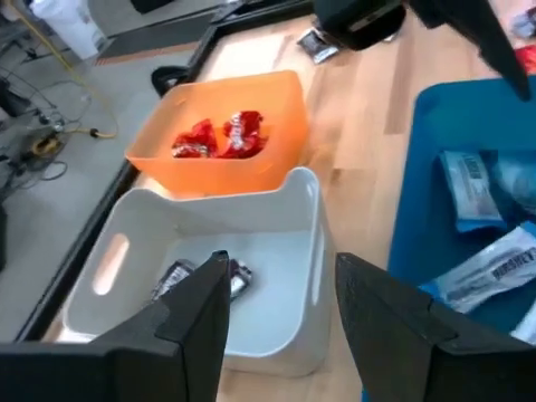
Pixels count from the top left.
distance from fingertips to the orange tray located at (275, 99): 0.326 meters.
